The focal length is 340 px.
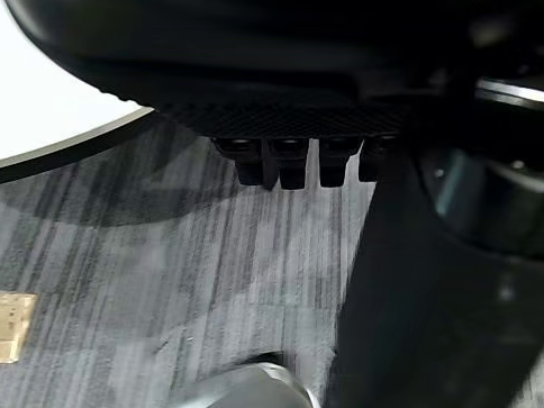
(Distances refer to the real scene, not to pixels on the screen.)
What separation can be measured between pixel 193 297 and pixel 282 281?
16.4 centimetres

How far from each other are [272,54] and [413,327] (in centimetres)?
5.0

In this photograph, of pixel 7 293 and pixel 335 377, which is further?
pixel 7 293

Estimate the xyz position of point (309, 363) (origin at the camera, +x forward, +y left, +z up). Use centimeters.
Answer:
(57.2, -6.5, -27.5)

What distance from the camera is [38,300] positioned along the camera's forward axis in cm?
65.3

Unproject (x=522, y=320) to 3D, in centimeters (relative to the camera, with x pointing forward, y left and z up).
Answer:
(4.6, -3.7, -1.7)

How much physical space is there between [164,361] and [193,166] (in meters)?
0.391

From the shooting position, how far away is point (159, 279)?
25.94 inches

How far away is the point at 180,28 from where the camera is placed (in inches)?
1.73

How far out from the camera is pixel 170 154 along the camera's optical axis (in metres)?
0.789

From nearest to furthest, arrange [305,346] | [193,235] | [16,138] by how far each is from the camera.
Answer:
[16,138] → [305,346] → [193,235]

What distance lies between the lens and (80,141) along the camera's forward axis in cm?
32.8

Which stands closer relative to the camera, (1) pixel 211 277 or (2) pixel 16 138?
(2) pixel 16 138

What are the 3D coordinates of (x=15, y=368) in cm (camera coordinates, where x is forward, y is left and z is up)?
(60.5, 42.4, -27.4)

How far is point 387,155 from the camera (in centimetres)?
6.5

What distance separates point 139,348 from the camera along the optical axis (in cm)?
60.5

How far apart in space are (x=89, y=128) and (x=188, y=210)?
1.300ft

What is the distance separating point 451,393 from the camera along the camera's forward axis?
2.18 inches

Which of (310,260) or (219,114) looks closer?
(219,114)

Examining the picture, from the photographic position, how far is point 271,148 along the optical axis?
0.126 metres

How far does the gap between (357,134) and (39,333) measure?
733mm

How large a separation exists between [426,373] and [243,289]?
23.69 inches

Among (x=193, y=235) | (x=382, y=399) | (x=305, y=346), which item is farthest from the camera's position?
(x=193, y=235)
